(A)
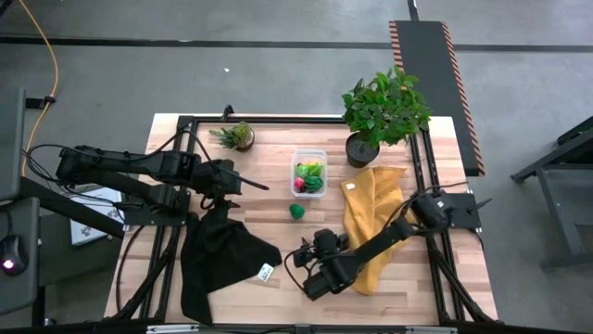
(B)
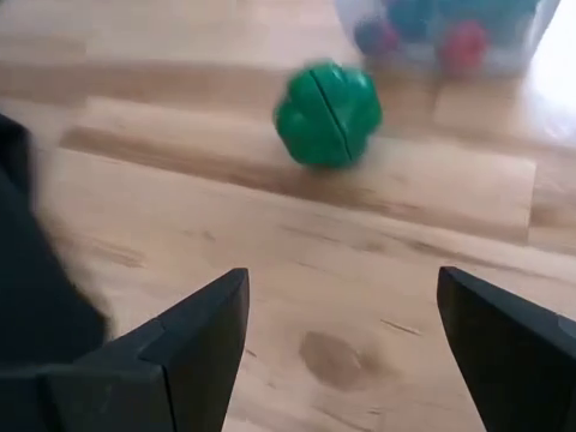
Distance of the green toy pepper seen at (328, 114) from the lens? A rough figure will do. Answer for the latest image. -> Around 16cm
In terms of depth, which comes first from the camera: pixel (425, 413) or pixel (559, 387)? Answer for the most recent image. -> Pixel (559, 387)
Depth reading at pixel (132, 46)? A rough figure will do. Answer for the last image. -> Around 30cm
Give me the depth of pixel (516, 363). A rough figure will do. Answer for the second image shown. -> Around 7cm
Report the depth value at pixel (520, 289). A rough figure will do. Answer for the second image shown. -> Around 14cm
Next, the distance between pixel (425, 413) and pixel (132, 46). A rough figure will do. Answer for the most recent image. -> Around 31cm
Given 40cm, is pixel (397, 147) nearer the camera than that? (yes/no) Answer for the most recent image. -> Yes
